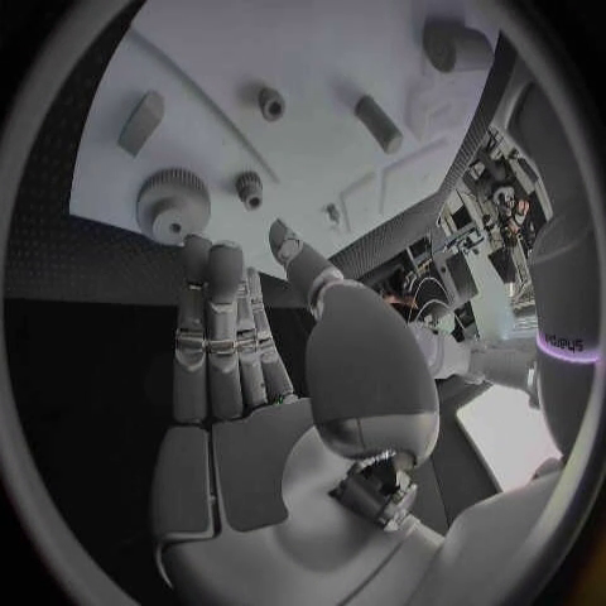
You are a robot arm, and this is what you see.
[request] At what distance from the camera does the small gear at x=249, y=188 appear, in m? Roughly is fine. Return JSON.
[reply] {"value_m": 0.13}
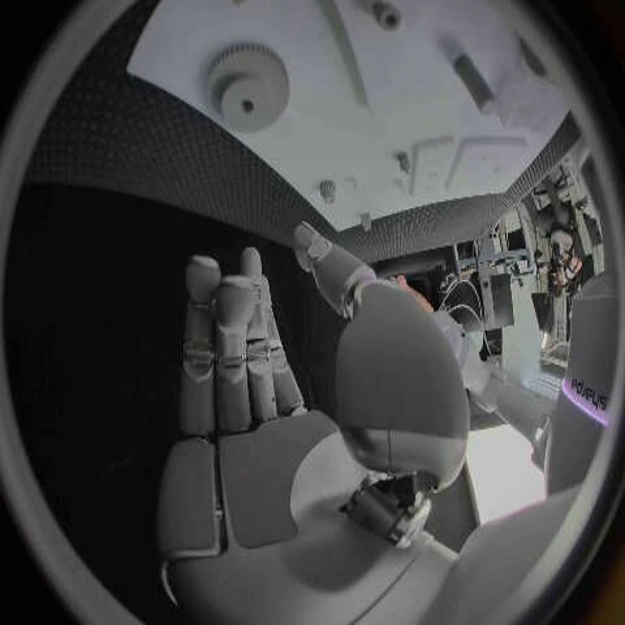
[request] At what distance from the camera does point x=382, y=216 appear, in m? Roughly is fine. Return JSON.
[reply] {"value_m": 0.33}
